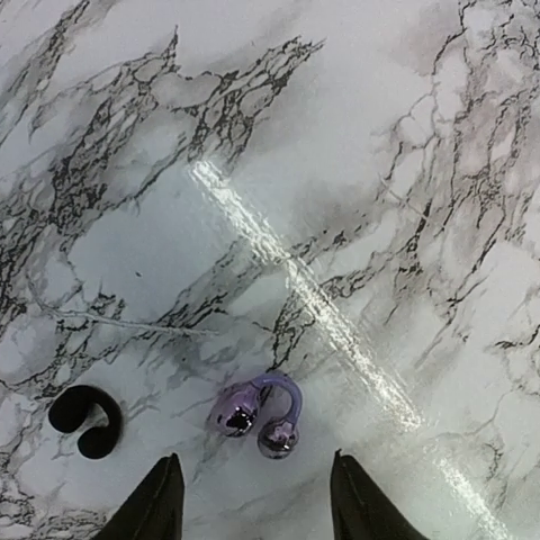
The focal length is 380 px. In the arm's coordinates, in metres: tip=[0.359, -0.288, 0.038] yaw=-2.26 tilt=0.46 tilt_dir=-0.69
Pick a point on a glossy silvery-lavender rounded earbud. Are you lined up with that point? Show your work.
Glossy silvery-lavender rounded earbud: pixel (235, 413)
Spot straight below the gripper: (257, 441)
Offset right in the picture ~ -0.007 m
Offset up in the picture ~ 0.013 m
Picture right, in the arm's axes = (cos(yaw), sin(yaw)) = (cos(-2.26), sin(-2.26)) = (-0.636, -0.772)
Picture up, in the arm's axes = (-sin(yaw), cos(yaw)) = (0.772, -0.636)
Move = offset right * picture right + offset up * picture up = -0.007 * (-0.636, -0.772) + 0.013 * (0.772, -0.636) = (0.014, -0.003) m
Target = tip + move = (0.359, -0.288) + (0.014, -0.003) = (0.373, -0.291) m
Distance to move = sqrt(0.014**2 + (-0.003)**2) = 0.014 m
Lined up (within 0.02 m)? 0.014 < 0.02, so yes
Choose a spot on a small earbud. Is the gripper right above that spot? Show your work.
Small earbud: pixel (70, 411)
Spot straight below the gripper: (257, 441)
Offset right in the picture ~ -0.064 m
Offset up in the picture ~ 0.009 m
Picture right, in the arm's axes = (cos(yaw), sin(yaw)) = (cos(-2.26), sin(-2.26)) = (-0.636, -0.772)
Picture up, in the arm's axes = (-sin(yaw), cos(yaw)) = (0.772, -0.636)
Move = offset right * picture right + offset up * picture up = -0.064 * (-0.636, -0.772) + 0.009 * (0.772, -0.636) = (0.048, 0.044) m
Target = tip + move = (0.359, -0.288) + (0.048, 0.044) = (0.407, -0.244) m
Distance to move = sqrt(0.048**2 + 0.044**2) = 0.065 m
Lined up (within 0.02 m)? 0.065 >= 0.02, so no
